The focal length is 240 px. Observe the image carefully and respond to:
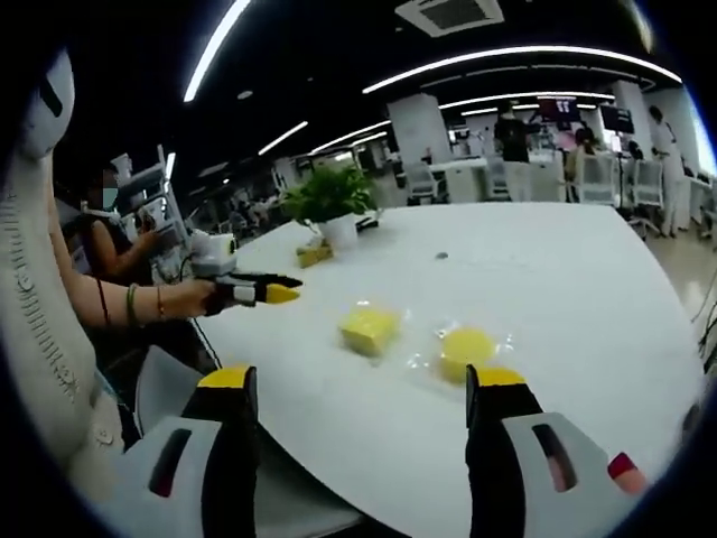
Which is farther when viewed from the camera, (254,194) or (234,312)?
(254,194)

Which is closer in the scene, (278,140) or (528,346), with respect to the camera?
(528,346)

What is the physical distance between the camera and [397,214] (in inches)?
48.22

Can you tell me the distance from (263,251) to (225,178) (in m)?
4.835

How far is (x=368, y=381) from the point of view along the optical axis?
340 millimetres

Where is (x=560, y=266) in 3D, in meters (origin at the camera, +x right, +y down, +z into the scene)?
(0.472, 0.002, 0.412)

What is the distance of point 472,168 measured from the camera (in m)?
2.763

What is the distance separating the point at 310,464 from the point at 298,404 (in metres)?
0.115

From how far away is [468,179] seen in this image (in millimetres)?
2827

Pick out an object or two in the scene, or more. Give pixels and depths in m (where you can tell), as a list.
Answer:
- seated person (112, 229)
- round yellow block (468, 351): 0.288 m
- square yellow block (368, 330): 0.396 m

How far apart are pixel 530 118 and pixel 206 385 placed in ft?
21.204

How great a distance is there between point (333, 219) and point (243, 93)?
354.0cm

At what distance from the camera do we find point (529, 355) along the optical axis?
10.63 inches

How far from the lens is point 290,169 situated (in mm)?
5215

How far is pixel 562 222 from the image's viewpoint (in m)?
0.592

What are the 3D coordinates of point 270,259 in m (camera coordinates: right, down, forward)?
(-0.463, -0.030, 1.161)

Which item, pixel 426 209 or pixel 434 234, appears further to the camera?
pixel 426 209

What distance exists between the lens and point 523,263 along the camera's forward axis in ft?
1.573
